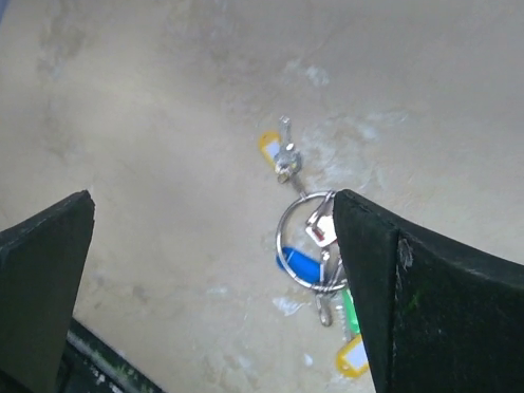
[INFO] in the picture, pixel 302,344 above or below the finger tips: Below
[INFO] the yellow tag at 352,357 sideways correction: Right by 4.7 inches
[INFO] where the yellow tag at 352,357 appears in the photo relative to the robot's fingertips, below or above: Below
